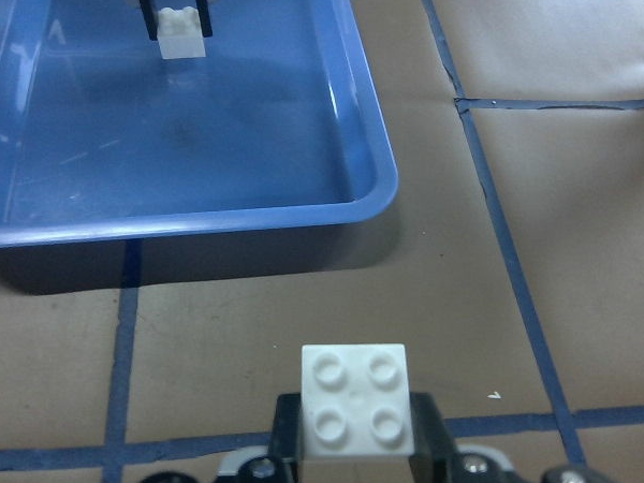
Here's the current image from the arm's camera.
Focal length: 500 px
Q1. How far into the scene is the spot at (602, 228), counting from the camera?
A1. 346 mm

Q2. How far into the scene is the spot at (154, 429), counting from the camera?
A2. 251 mm

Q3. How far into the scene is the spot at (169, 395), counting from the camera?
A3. 261 mm

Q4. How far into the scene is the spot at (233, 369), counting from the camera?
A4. 271 mm

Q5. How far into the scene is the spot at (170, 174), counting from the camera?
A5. 332 mm

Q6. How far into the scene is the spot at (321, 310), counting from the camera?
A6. 293 mm

